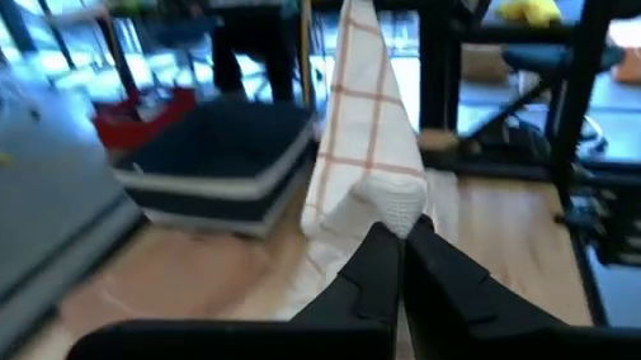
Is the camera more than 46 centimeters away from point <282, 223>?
Yes.
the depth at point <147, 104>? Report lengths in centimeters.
292.0 centimeters.
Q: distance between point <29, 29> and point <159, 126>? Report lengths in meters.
2.307 meters.
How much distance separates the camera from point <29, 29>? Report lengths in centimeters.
400.5 centimeters.
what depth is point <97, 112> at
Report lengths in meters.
2.833 meters.
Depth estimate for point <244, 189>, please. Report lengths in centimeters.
62.1 centimeters.
